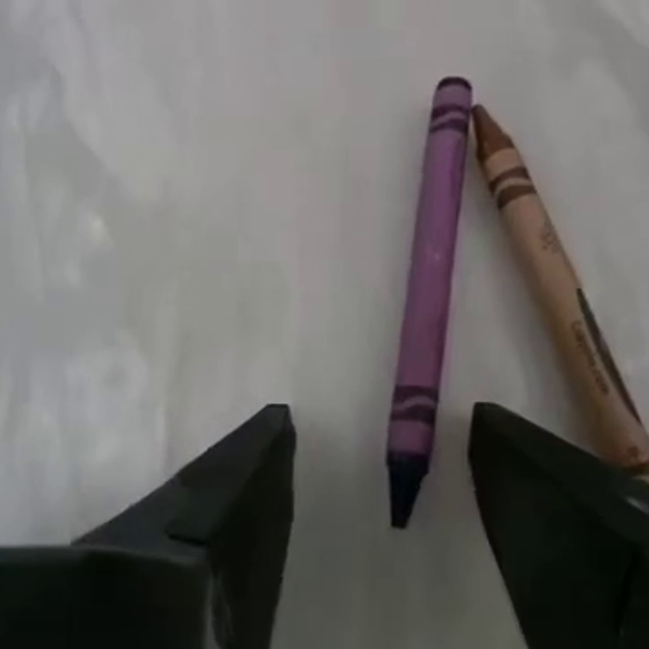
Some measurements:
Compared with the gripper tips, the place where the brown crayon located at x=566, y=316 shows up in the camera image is higher.
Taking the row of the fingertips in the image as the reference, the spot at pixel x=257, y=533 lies below it.
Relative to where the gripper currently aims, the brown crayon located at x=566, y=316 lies 4 centimetres to the right and 2 centimetres up.
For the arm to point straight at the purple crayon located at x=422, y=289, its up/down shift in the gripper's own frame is 2 centimetres up.
